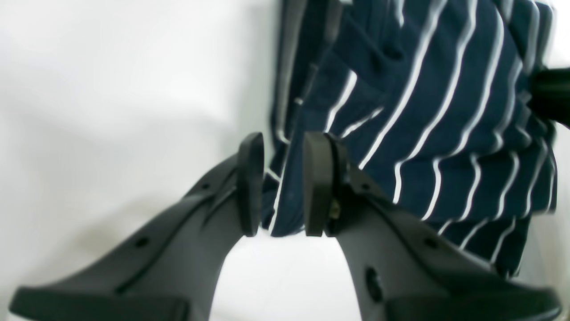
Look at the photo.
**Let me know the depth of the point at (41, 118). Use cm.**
15.5 cm

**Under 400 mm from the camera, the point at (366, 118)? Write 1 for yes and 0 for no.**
1

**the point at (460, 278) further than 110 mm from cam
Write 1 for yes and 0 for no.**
0

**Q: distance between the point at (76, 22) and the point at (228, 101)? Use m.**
0.113 m

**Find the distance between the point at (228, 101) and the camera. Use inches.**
6.9 in

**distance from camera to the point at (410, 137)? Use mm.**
186 mm

